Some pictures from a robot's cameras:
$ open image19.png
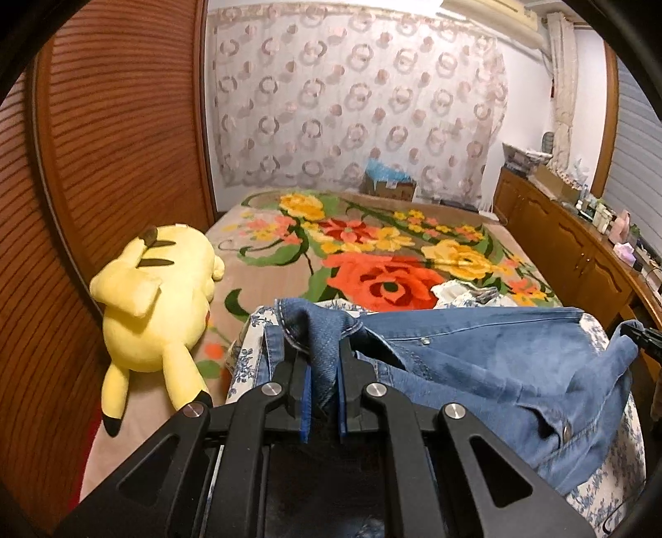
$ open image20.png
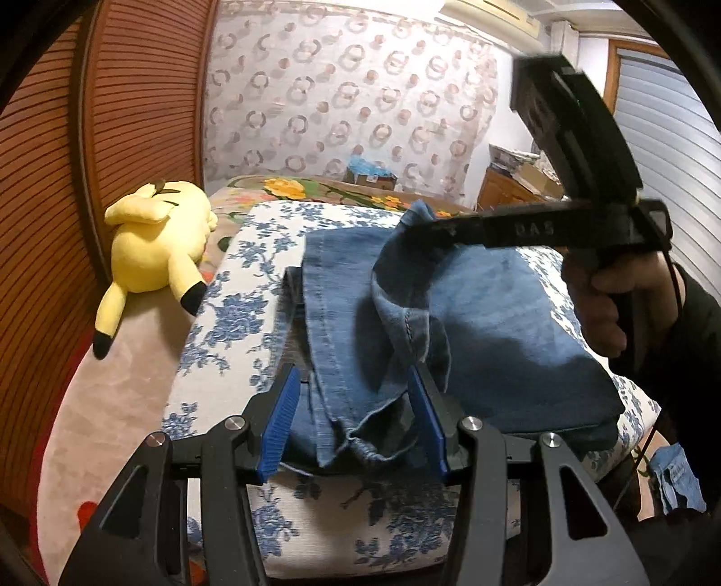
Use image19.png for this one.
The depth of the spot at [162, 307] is thirty-eight centimetres.
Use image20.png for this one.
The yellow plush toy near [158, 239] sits forty-two centimetres from the camera.
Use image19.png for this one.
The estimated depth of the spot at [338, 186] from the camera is one hundred eighty-five centimetres.
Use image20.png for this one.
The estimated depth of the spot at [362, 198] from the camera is one hundred twenty-eight centimetres.
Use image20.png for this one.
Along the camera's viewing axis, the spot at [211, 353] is twenty centimetres out.
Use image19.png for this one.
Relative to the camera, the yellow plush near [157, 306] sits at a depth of thirty-eight centimetres.
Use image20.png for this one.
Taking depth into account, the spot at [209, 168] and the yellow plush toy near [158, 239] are one hundred seventy-nine centimetres apart.
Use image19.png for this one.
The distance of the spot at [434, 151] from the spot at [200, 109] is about one hundred sixty-one centimetres.
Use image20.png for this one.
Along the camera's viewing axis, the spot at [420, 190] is two hundred eight centimetres out.
